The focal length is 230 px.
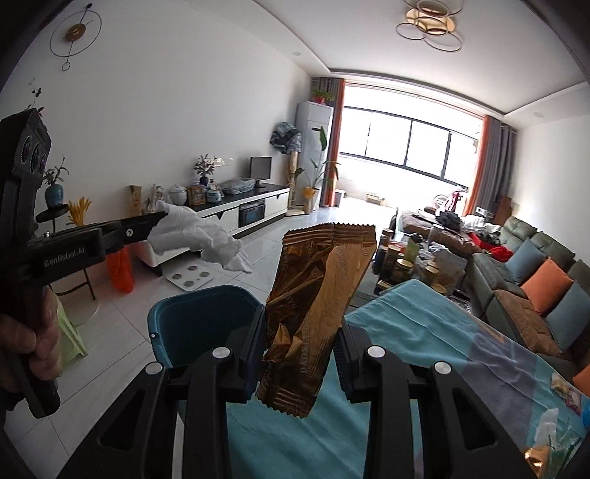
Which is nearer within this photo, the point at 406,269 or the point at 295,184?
the point at 406,269

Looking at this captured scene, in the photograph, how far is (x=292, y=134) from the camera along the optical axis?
2.782 m

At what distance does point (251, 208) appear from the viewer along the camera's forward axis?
7.269 feet

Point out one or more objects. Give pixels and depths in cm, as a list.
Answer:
- worktop (424, 332): 29.1 cm
- bin (192, 321): 38.4 cm
- tissue (199, 236): 14.2 cm
- wrapper (313, 313): 9.1 cm

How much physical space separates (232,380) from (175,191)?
184.6cm

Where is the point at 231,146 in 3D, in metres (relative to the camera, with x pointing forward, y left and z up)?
(2.141, 0.702, 1.161)

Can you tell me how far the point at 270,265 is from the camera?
1845 millimetres

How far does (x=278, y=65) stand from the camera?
219.1 centimetres

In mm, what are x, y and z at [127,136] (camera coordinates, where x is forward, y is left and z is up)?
(1093, 1197, 840)

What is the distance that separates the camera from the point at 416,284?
0.417m

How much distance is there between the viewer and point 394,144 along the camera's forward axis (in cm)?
418.1

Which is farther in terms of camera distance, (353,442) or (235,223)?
(235,223)

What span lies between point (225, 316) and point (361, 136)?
510.9 centimetres

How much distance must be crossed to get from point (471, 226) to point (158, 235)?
310.2cm

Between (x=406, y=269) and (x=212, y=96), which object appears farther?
(x=212, y=96)

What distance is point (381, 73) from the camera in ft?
7.716

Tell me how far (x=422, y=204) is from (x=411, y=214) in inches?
89.60
